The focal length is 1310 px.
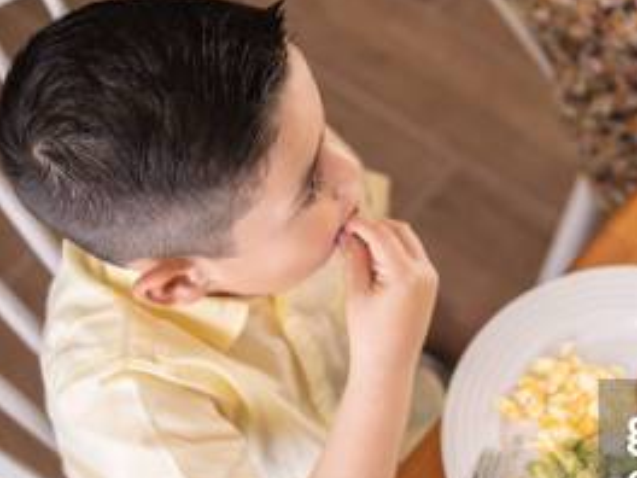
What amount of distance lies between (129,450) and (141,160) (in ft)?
0.79

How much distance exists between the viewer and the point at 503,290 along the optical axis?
6.94 ft

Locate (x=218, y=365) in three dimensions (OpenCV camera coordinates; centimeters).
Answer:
(-8, 10, 106)

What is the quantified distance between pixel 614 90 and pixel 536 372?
2.05 ft

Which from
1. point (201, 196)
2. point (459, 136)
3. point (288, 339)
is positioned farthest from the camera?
point (459, 136)

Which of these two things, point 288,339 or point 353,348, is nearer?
point 353,348

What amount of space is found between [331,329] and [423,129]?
3.81 ft

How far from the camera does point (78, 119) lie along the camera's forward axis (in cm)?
88

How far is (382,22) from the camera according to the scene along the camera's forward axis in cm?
245

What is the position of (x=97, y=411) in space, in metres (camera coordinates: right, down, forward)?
(-0.17, 0.13, 1.02)

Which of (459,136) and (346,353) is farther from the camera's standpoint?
(459,136)

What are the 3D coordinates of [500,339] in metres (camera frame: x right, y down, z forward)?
(0.15, 0.08, 1.04)

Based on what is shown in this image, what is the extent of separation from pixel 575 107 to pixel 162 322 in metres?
0.72

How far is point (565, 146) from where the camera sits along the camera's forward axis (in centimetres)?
224

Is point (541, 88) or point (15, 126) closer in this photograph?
point (15, 126)

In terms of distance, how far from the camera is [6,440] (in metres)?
2.07

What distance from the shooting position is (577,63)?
1524 millimetres

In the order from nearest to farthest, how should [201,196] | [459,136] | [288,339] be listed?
[201,196], [288,339], [459,136]

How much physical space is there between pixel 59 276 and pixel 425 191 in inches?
47.0

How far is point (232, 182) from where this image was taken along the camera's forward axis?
910 mm

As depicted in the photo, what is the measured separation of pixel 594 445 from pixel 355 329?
20cm

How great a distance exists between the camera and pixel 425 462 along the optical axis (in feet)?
3.28

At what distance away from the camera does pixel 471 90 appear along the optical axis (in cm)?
234
